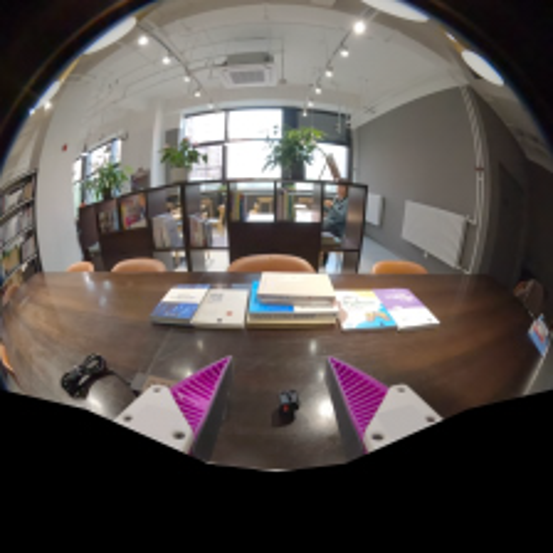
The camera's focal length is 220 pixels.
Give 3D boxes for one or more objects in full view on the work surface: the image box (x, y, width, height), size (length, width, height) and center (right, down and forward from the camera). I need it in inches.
small black object: [279, 390, 20, 27]; [1.4, 1.3, 2.1]; [0.9, 9.9, 14.2] in

